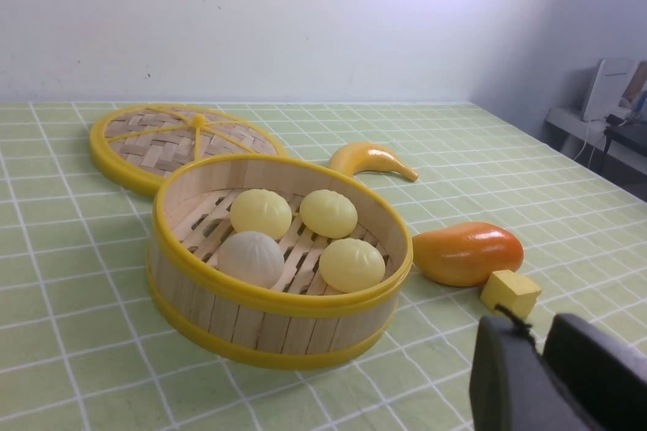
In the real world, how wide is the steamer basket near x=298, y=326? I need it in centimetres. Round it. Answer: Approximately 20 centimetres.
